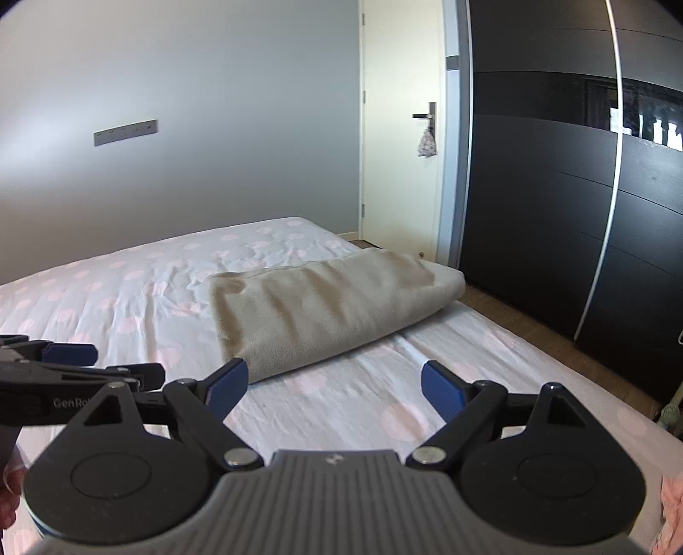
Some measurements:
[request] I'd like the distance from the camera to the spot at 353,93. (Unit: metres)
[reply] about 2.036 metres
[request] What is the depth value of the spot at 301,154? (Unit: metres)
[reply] about 2.057 metres
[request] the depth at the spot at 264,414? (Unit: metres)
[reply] about 0.331 metres
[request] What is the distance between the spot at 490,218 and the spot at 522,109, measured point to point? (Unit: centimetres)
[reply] about 61.3 centimetres
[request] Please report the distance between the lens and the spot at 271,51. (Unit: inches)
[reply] about 64.6 inches
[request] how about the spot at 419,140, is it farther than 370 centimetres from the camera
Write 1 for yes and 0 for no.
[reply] 0
